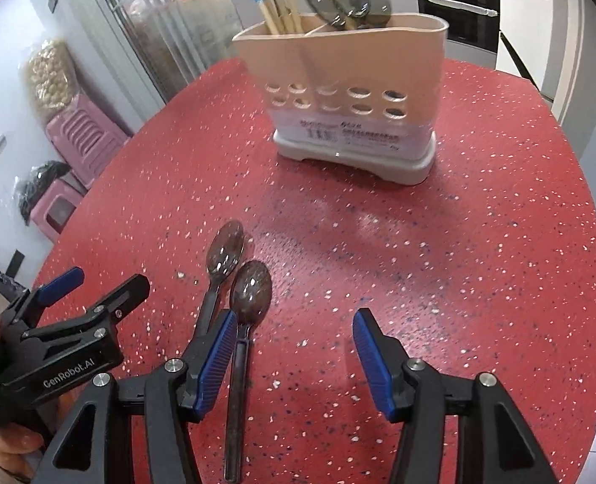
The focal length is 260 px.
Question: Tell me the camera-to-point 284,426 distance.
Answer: 12.9 cm or so.

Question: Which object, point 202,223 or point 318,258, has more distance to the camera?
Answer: Point 202,223 lies farther out.

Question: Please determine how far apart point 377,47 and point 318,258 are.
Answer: About 14.8 cm apart.

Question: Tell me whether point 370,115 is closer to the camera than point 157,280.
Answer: Yes.

